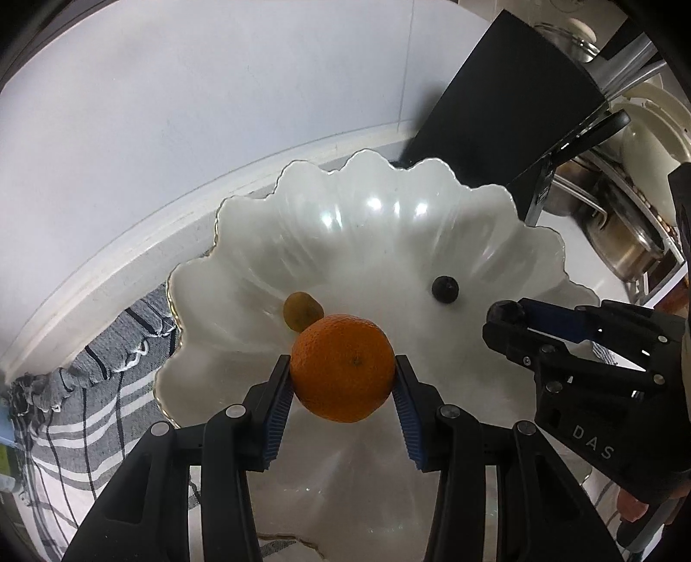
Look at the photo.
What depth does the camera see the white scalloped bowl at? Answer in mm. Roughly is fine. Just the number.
216
